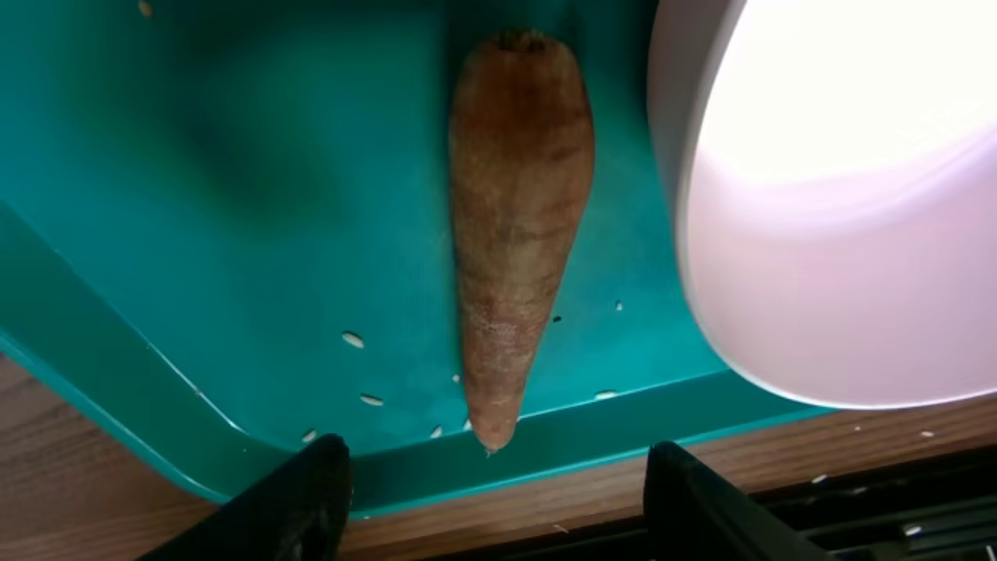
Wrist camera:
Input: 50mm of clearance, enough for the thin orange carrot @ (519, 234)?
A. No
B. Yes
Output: B
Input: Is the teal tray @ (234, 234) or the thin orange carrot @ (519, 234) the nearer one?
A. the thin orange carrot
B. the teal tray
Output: A
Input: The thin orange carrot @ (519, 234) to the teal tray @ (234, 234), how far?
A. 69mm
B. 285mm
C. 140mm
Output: A
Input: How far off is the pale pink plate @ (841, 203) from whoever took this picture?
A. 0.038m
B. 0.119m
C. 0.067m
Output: B
